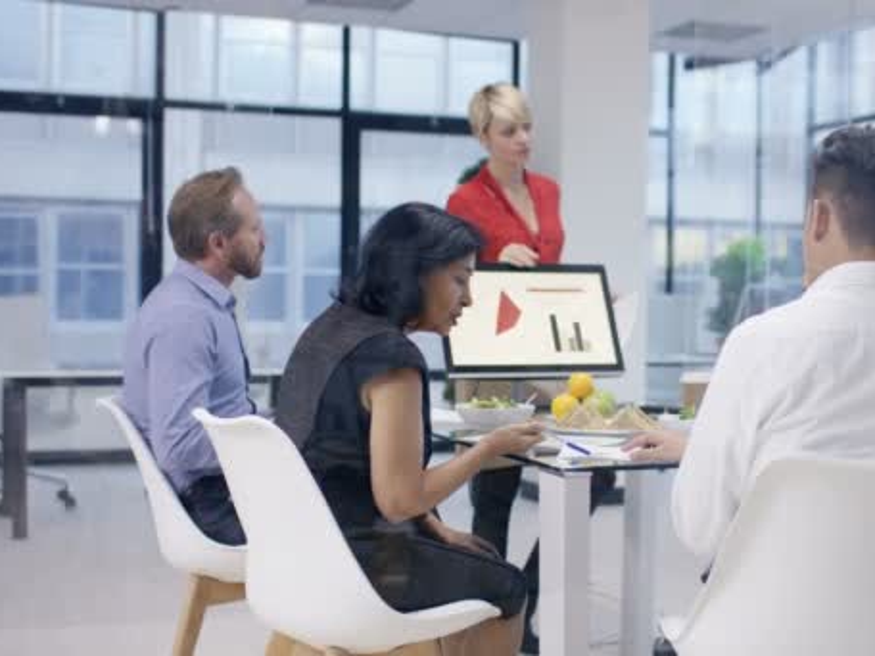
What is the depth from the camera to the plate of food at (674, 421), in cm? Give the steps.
Edge pixels: (657, 419), (694, 419)
True span parallel to the image plane: about 8.5 cm
Span in pixels = 694 - 657 = 37 px
Focal length: about 1390 px
Depth = focal length * true span / span in pixels = 1390 * 8.5 / 37 = 319.3 cm
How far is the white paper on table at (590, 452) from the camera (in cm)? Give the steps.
Edge pixels: (559, 450), (628, 454)
True span parallel to the image plane: about 13.2 cm
Span in pixels = sqrt((628 - 559)^2 + (454 - 450)^2) = 69 px
Depth = focal length * true span / span in pixels = 1390 * 13.2 / 69 = 265.9 cm
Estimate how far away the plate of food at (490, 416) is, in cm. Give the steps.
Edge pixels: (456, 412), (534, 408)
True span parallel to the image plane: about 17.5 cm
Span in pixels = sqrt((534 - 456)^2 + (412 - 408)^2) = 78 px
Depth = focal length * true span / span in pixels = 1390 * 17.5 / 78 = 311.9 cm
